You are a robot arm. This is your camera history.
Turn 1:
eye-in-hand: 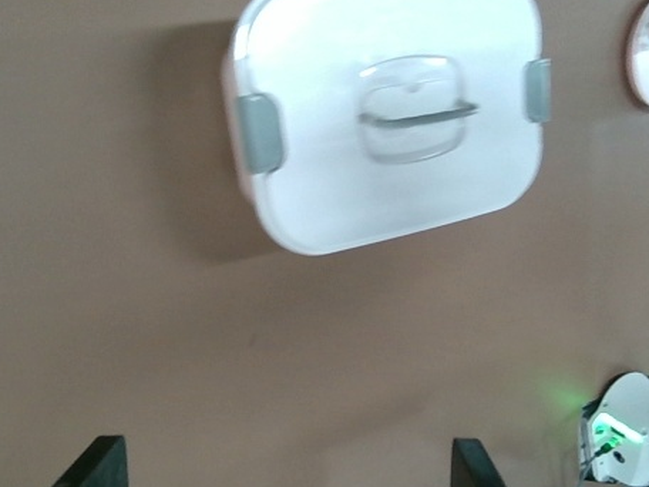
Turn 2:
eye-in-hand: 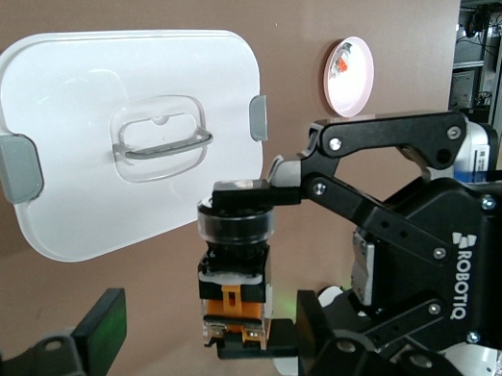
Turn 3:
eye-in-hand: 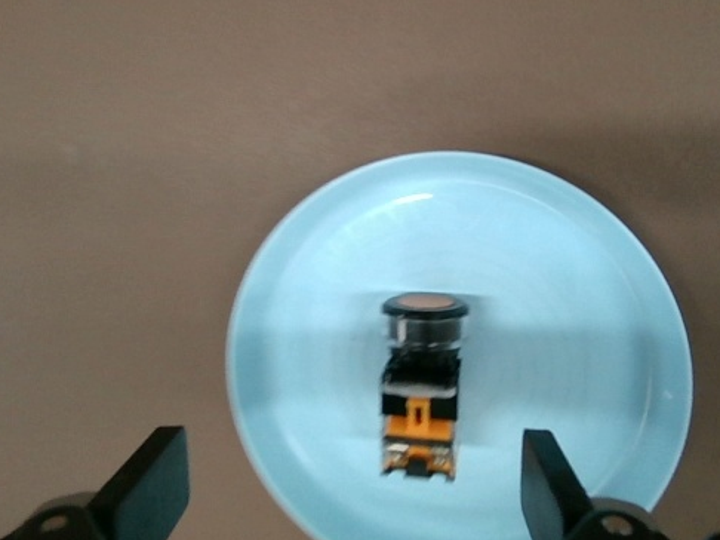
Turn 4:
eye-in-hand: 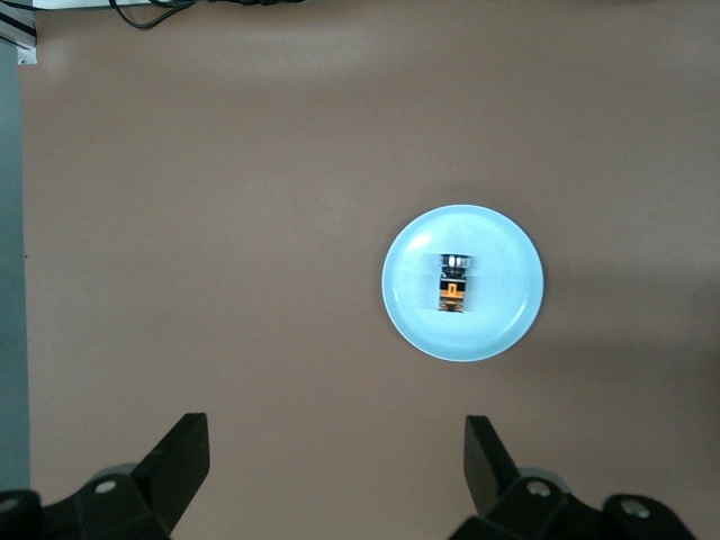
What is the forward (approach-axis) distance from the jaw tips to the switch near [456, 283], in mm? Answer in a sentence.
In the gripper's forward direction, the gap from the tips to the switch near [456, 283] measures 338 millimeters.

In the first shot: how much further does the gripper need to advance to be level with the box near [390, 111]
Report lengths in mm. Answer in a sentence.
Only counting the approach direction, the box near [390, 111] is forward of the fingertip plane by 369 millimeters.

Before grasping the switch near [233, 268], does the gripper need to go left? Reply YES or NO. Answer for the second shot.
NO.

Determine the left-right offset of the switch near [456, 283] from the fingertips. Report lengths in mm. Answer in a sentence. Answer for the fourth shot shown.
The left/right displacement of the switch near [456, 283] relative to the tool tip is 116 millimeters right.

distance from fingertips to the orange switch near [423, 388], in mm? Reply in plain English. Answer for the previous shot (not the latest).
Straight-line range from the fingertips to the orange switch near [423, 388]: 52 millimeters.

